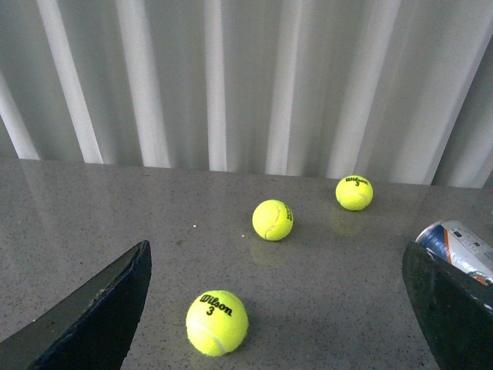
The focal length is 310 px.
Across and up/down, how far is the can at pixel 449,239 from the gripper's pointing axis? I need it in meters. Right 0.250 meters and down 0.179 meters
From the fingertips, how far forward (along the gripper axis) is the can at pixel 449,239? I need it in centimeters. About 22.6 centimeters
